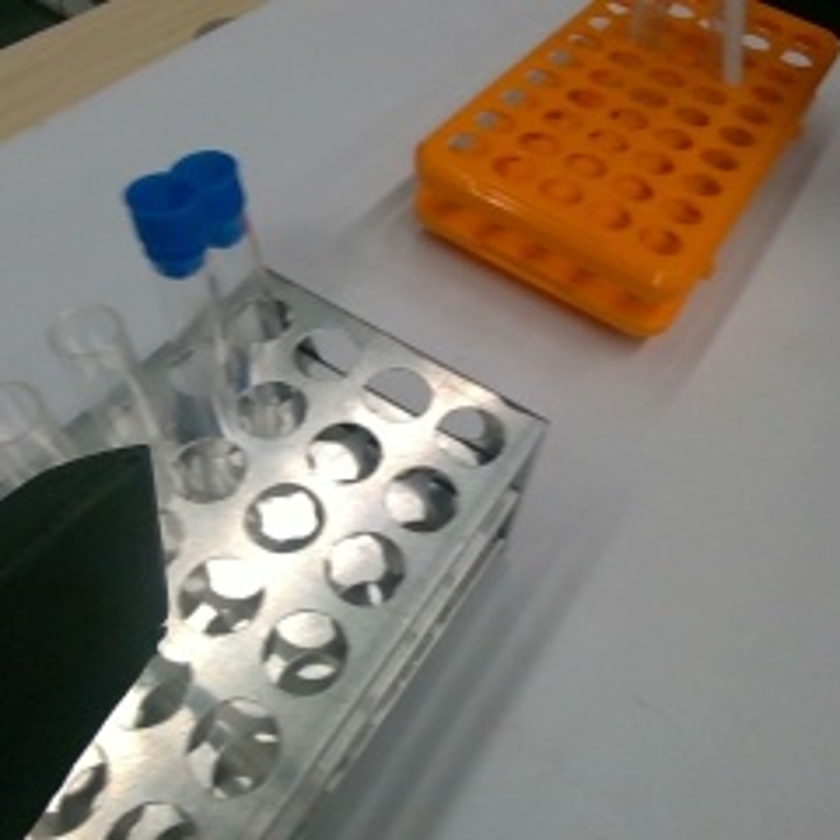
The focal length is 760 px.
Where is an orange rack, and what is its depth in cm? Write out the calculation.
Location: (593, 169)
Edges: (523, 63), (744, 205)
Apparent size = sqrt((744 - 523)^2 + (205 - 63)^2) = 263 px
Real size: about 12.2 cm
Distance = focal length * real size / apparent size = 760 * 12.2 / 263 = 35.3 cm
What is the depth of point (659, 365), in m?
0.323
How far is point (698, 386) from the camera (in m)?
0.318
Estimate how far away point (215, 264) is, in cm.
19.5
